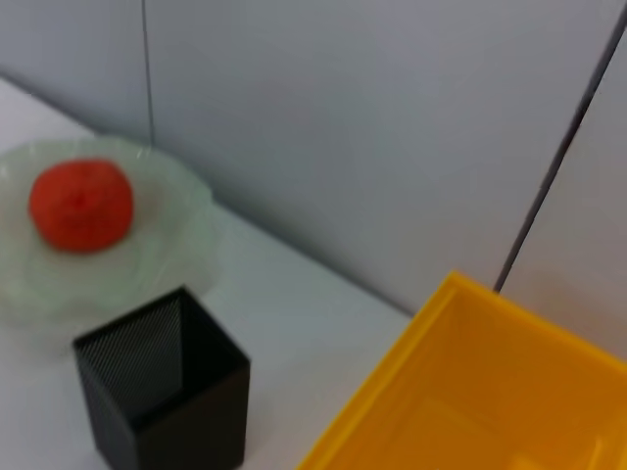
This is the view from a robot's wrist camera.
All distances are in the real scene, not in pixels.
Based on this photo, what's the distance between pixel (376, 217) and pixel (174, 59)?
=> 249 millimetres or so.
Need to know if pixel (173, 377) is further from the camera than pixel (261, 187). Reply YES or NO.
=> NO
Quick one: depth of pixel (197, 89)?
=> Somewhere near 579 millimetres.
